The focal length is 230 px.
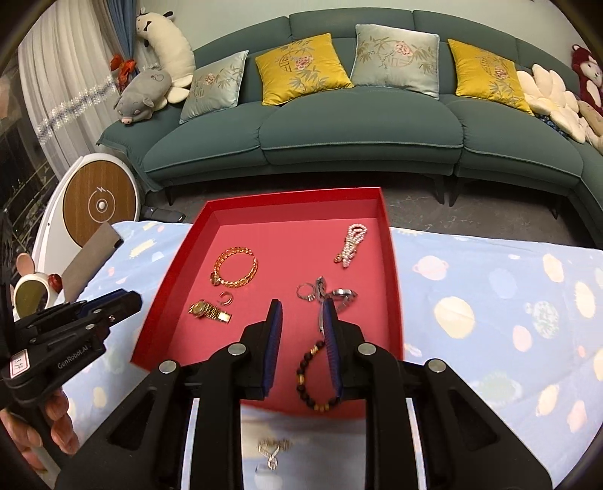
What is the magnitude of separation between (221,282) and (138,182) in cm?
120.3

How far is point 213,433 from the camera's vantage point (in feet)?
0.129

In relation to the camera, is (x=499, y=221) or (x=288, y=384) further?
(x=499, y=221)

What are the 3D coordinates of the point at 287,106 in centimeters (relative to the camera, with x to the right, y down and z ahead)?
(-5.8, -56.2, 82.3)

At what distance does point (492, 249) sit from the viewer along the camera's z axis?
0.717 feet

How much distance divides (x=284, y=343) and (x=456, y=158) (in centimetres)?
77.3

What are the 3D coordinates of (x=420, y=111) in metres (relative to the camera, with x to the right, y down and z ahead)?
(0.395, -0.441, 0.605)

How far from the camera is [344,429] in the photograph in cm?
14.1

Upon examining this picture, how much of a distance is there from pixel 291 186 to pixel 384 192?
17.22 inches

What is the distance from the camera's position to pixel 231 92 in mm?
955

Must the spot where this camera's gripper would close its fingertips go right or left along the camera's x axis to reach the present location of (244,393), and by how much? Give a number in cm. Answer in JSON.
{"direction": "left", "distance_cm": 2.0}

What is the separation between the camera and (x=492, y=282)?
0.194m

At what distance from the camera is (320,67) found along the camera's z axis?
2.707 ft

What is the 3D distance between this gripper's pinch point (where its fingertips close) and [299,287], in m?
0.118

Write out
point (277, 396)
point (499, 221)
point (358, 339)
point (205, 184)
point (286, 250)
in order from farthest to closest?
1. point (205, 184)
2. point (499, 221)
3. point (286, 250)
4. point (277, 396)
5. point (358, 339)

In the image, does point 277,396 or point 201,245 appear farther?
point 201,245

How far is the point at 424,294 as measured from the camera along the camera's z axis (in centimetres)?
20.9

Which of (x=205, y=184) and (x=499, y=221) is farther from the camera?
(x=205, y=184)

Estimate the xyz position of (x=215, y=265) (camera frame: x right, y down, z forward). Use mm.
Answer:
(-109, 27, 279)

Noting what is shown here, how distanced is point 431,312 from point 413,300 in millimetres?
23

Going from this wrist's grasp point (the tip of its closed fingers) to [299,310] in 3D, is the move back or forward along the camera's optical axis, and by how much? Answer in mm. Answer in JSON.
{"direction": "forward", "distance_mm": 100}

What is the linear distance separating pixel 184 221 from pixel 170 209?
0.718ft

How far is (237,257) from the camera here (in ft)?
0.964

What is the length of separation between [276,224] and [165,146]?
0.948 meters

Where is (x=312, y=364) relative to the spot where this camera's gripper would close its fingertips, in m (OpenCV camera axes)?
(0.008, 0.071, 0.058)

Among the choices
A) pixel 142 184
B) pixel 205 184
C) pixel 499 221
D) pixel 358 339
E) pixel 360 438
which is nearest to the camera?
pixel 358 339

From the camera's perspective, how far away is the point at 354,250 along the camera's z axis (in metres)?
0.255
